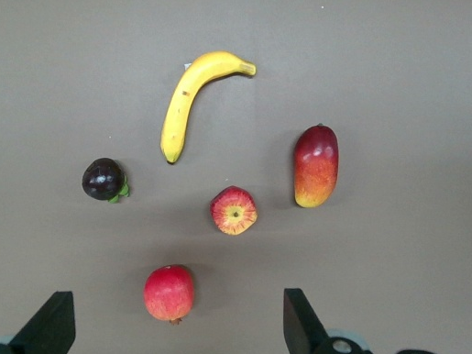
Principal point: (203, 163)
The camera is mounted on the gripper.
Q1. What is the camera-relative position of the banana, in centimeters, with the axes x forward, y left, z up?
A1. 50.4, -1.5, 13.9

